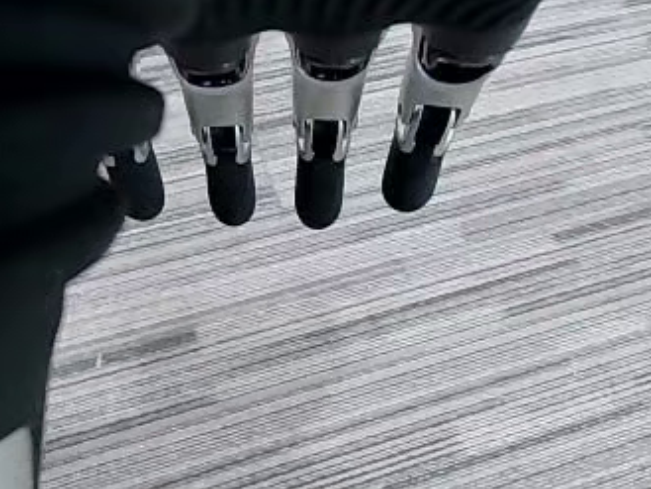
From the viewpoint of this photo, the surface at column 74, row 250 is 6.8 cm away.
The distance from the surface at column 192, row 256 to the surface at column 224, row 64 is 52.8 cm.
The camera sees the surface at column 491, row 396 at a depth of 62.1 cm.
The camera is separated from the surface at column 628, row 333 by 68.2 cm.
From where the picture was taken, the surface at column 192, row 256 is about 65.1 cm away.
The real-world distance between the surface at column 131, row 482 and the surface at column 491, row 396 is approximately 35.9 cm.
